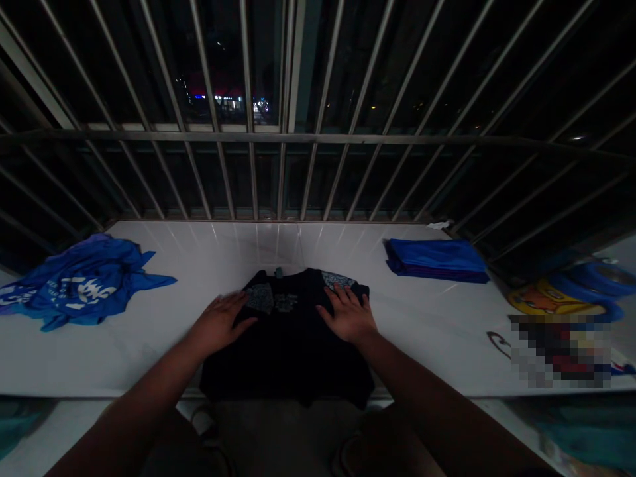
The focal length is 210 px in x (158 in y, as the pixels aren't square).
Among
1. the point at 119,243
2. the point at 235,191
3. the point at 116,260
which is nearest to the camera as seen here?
the point at 116,260

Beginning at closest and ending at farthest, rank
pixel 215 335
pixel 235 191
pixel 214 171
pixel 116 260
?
pixel 215 335
pixel 116 260
pixel 214 171
pixel 235 191

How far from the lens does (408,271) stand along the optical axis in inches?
28.23

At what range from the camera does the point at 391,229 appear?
3.465 feet

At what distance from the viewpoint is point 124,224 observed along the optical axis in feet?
2.589

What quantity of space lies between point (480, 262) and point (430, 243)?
148 mm

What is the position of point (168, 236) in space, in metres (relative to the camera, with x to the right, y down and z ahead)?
(-0.740, -0.009, 0.902)

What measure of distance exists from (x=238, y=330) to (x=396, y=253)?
1.893 feet

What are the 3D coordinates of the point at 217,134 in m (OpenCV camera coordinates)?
(-0.283, -0.397, 0.529)

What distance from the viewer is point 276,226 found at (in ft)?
3.087

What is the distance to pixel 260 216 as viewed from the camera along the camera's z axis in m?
0.889

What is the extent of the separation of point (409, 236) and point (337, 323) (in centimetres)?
67.9

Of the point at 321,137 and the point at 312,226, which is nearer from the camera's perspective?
the point at 321,137

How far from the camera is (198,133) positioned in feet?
1.726

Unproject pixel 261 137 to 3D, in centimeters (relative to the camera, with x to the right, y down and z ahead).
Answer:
(-16.4, -39.2, 56.7)

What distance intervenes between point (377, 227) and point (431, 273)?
0.381m

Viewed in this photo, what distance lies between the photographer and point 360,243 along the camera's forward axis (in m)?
1.095

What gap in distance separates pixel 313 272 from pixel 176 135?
2.235 ft

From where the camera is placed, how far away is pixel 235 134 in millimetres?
540

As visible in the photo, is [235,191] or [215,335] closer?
[215,335]

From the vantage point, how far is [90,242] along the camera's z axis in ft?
1.893

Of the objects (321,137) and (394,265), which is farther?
(394,265)

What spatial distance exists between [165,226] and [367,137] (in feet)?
3.055
